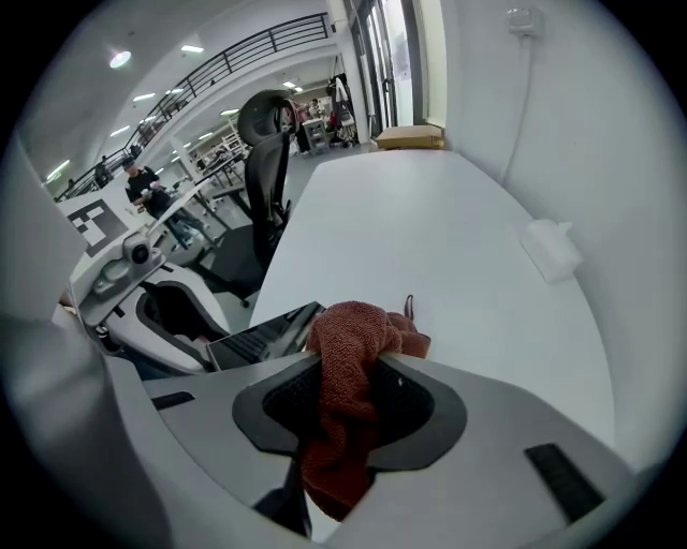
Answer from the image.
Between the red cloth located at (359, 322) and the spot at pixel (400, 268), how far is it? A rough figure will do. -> Around 156 millimetres.
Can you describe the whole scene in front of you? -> I'm at a long white table beside a white wall, with a reddish-brown cloth at my gripper and a white packet near the wall. To the left are a black chair and a person standing by another table. Behind them is a large, bright indoor workspace with ceiling lights and an upper level with a dark railing.
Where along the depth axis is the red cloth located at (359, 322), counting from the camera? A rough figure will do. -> Around 99 millimetres.
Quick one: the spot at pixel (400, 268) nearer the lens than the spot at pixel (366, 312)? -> No.
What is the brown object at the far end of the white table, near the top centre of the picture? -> A cardboard box
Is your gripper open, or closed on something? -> Closed on something
